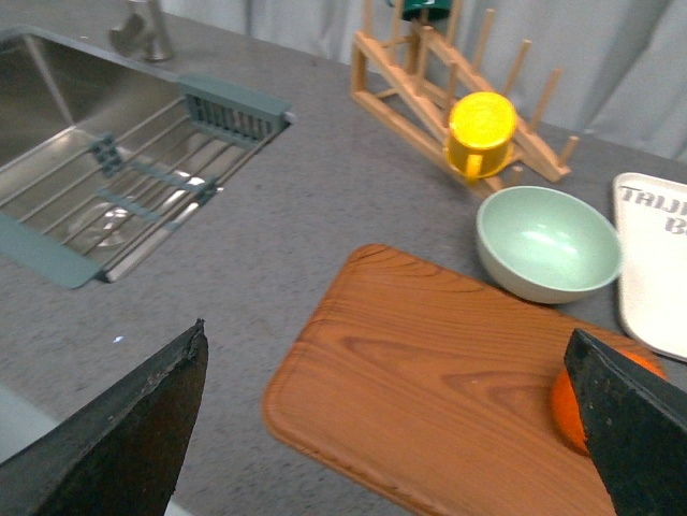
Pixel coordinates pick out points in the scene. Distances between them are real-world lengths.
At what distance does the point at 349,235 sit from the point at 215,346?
18.4 centimetres

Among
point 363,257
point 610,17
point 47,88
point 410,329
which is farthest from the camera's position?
point 47,88

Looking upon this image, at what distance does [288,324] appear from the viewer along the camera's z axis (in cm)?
39.2

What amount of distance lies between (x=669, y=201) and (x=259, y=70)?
0.63 m

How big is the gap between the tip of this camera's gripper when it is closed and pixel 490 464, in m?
0.27

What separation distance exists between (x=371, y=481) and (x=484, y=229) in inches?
10.19

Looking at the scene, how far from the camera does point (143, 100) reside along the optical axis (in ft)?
2.32

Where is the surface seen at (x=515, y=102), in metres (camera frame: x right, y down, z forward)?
(0.258, -0.241, 0.634)

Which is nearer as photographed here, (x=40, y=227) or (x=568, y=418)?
(x=568, y=418)

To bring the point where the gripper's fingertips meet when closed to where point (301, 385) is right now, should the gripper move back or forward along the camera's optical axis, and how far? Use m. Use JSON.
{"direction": "forward", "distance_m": 0.245}

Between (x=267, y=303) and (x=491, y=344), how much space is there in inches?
8.14

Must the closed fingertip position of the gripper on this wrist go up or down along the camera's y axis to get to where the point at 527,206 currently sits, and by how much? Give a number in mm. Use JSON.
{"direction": "up", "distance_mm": 80}

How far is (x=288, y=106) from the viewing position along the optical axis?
62.0 centimetres

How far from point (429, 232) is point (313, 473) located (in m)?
0.28

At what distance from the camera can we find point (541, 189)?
445mm

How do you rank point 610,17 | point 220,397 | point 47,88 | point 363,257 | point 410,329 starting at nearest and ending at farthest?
point 220,397, point 410,329, point 363,257, point 610,17, point 47,88

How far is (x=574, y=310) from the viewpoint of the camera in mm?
418

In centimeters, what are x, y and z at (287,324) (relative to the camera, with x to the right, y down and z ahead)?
(-5.1, 5.4, 39.2)

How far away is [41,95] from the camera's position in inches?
28.40

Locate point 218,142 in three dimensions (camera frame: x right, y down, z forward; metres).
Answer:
(-0.194, -0.191, 0.667)

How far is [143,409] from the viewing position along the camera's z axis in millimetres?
73

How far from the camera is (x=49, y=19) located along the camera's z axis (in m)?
0.81

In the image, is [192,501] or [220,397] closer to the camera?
[192,501]

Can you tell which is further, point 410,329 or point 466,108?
point 466,108

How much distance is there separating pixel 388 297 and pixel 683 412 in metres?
0.33

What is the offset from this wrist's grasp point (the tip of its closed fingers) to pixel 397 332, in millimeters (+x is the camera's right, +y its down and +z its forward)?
(39, 42, 281)

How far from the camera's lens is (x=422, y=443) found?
0.32 m
